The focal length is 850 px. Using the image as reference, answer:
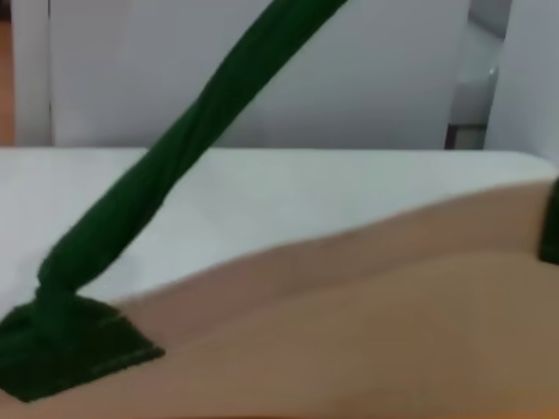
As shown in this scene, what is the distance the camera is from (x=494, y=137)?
35.32 inches

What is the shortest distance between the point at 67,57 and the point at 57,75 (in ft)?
0.063

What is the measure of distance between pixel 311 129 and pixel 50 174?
0.269m

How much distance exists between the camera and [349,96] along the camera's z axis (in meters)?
0.834

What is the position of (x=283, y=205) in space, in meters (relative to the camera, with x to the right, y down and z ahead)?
(0.003, -0.003, 0.675)

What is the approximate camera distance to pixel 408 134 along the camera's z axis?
867 millimetres

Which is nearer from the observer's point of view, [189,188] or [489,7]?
[189,188]

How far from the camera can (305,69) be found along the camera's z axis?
81.0cm

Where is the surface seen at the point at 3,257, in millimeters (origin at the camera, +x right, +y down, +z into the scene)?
(-185, 32, 567)

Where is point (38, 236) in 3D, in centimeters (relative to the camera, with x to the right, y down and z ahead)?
(-17.0, 1.9, 59.7)

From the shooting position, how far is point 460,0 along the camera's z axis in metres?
0.819

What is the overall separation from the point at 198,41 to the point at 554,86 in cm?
32.3

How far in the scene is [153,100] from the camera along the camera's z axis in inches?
30.95

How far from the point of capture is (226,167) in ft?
2.418

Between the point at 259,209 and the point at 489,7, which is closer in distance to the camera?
the point at 259,209

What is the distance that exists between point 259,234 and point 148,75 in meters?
0.229

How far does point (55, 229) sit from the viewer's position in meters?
0.609

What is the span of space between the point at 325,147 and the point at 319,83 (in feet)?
0.221

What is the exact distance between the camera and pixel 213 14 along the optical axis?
2.507 ft

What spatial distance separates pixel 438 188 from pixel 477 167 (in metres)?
0.070
